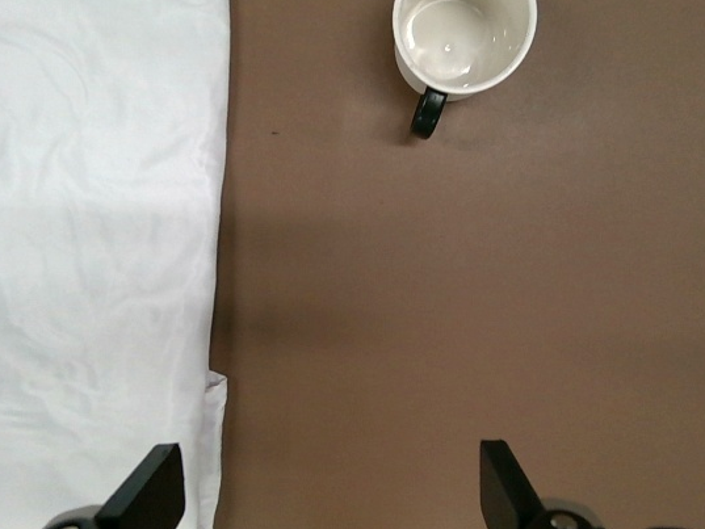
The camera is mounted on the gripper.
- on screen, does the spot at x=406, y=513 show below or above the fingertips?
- below
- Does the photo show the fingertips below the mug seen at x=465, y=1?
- yes
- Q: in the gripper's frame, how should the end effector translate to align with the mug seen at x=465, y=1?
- right 0.093 meters, up 0.242 meters
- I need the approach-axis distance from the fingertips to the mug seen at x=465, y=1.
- 0.269 meters
